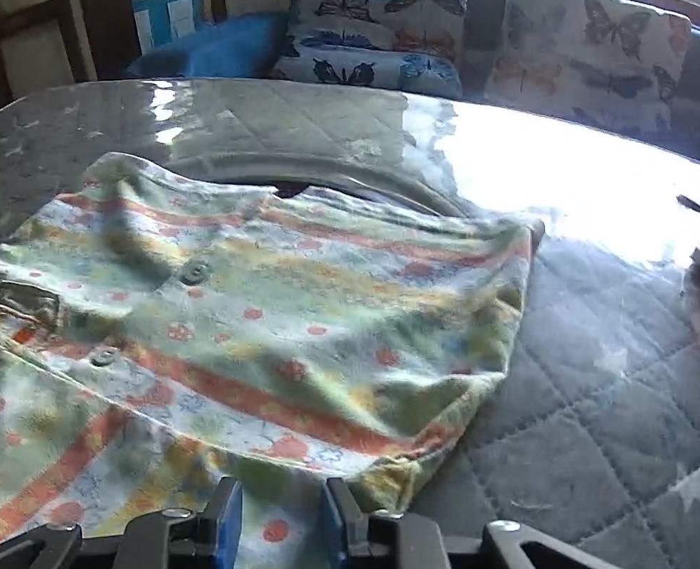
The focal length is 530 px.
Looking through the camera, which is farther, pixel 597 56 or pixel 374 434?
pixel 597 56

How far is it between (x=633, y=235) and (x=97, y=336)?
32.7cm

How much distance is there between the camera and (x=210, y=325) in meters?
0.243

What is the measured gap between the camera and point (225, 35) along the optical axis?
1.501 m

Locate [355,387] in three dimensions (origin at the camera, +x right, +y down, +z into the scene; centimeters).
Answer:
(0.2, 4.2, 21.4)

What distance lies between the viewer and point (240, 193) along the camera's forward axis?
34.5cm

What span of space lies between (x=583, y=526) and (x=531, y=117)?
42.0 cm

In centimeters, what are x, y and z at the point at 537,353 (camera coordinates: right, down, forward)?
(8.6, 2.9, 23.1)

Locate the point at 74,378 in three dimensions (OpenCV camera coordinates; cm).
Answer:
(-12.1, 3.9, 20.8)

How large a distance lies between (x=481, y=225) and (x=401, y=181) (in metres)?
0.080

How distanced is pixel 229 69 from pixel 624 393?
156.6 centimetres

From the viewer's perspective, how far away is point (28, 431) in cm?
17.6

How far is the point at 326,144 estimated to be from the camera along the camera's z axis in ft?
1.376

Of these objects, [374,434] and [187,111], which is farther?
[187,111]

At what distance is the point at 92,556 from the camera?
0.251 feet

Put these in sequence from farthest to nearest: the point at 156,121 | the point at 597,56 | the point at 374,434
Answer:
the point at 597,56 > the point at 156,121 > the point at 374,434

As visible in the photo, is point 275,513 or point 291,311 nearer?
point 275,513

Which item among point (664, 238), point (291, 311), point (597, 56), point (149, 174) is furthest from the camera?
point (597, 56)

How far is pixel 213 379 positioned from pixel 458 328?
112 mm

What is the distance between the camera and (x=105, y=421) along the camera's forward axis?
0.186m

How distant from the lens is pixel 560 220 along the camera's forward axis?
32.7 cm

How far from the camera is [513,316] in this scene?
0.759 feet

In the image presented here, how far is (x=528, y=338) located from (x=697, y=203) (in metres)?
0.249
